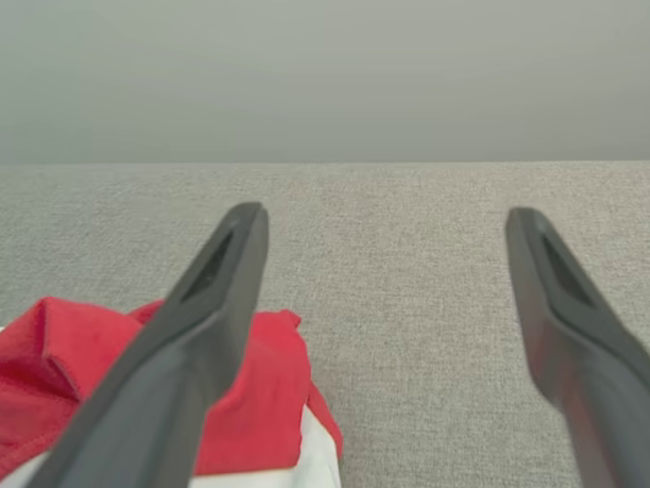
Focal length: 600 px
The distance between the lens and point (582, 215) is 39.0 centimetres.
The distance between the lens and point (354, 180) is 45.8 centimetres.
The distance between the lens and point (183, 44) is 67.1 centimetres.
